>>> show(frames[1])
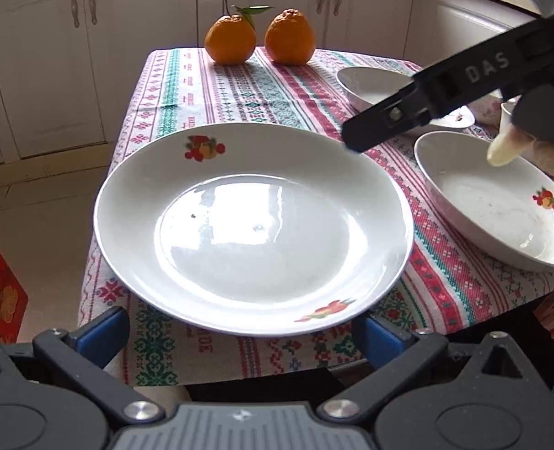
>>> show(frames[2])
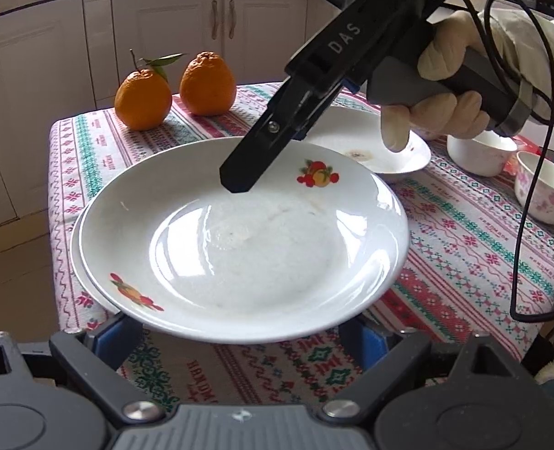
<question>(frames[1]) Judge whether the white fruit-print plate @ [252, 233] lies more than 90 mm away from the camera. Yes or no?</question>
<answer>Yes</answer>
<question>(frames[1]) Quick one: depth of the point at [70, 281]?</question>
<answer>~827 mm</answer>
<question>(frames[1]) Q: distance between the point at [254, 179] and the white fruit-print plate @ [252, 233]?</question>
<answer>~57 mm</answer>
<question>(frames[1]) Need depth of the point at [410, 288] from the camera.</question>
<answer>~190 mm</answer>
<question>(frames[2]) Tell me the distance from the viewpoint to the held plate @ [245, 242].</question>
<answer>~193 mm</answer>
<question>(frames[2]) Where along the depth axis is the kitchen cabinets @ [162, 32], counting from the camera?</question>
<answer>~924 mm</answer>
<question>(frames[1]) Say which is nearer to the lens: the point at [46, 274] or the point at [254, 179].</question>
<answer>The point at [254, 179]</answer>
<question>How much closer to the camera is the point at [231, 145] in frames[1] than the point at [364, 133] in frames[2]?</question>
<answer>180 mm</answer>
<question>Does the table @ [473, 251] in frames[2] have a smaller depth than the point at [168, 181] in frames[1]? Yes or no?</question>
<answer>No</answer>
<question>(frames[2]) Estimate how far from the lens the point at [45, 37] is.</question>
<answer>~698 mm</answer>
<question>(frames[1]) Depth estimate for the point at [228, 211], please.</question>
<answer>~219 mm</answer>
